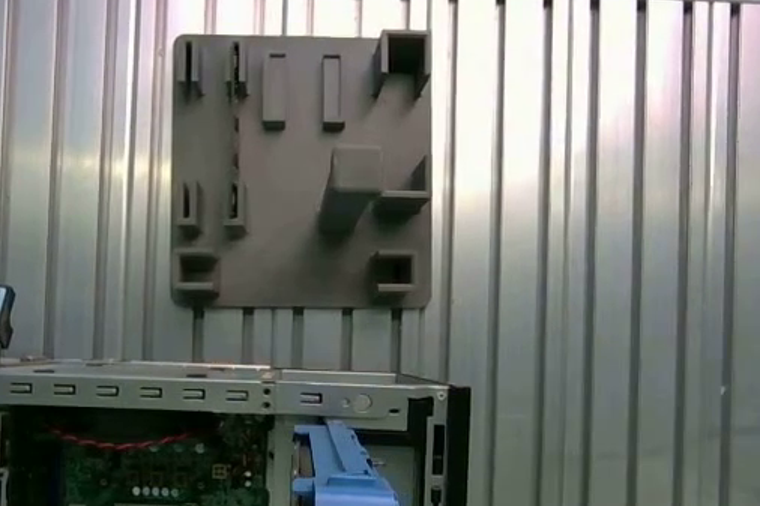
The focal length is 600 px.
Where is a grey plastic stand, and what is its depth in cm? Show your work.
Position in the image: (301, 132)
Opposite edges: (301, 38), (301, 305)
Size in the image = 305 − 38 = 267 px
True size ≈ 21.3 cm
Distance from the camera = focal length × true size / size in the image = 600 × 21.3 / 267 = 47.9 cm
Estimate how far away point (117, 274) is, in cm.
47.4
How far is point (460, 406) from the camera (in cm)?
30.9
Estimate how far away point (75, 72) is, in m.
0.475
